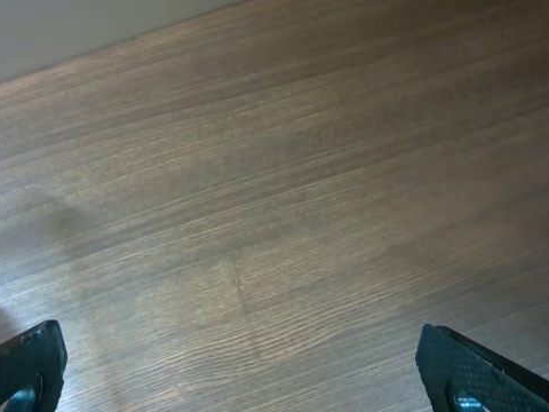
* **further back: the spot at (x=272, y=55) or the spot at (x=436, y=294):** the spot at (x=272, y=55)
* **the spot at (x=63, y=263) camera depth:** 33.9 centimetres
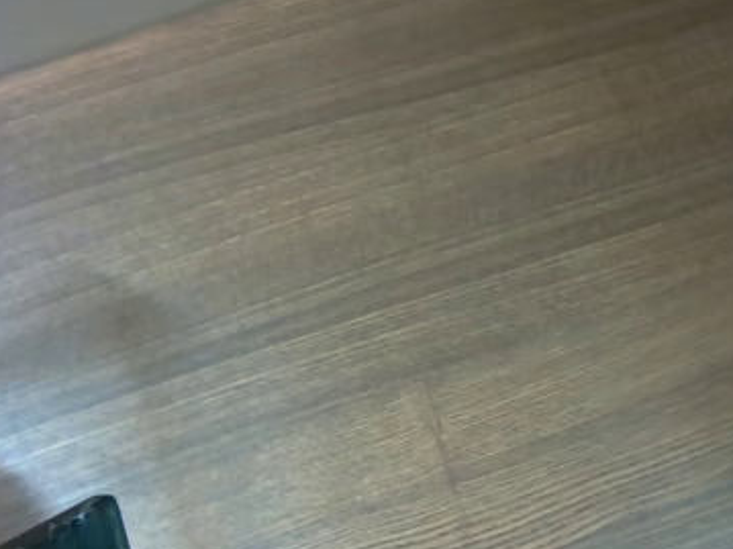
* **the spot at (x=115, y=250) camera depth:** 40.4 centimetres
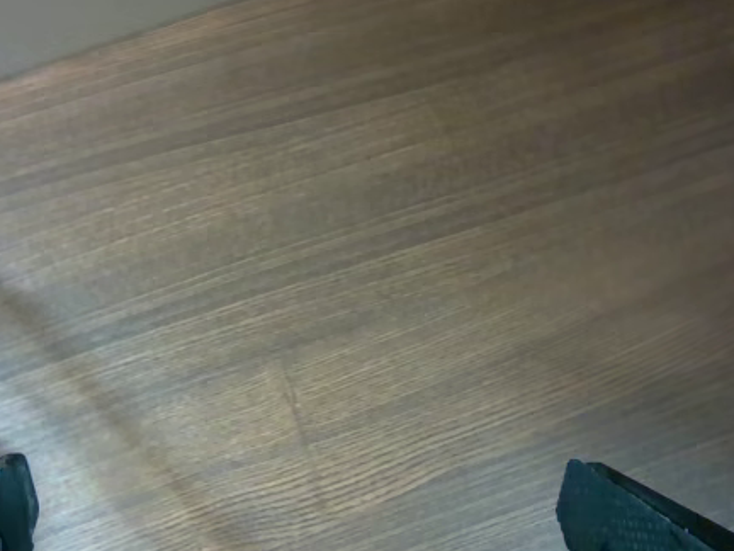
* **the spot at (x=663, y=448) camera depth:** 34.2 centimetres
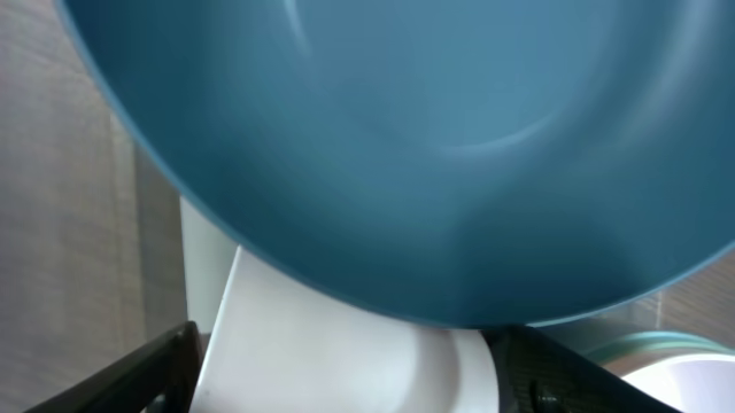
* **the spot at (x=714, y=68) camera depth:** 11.6 centimetres
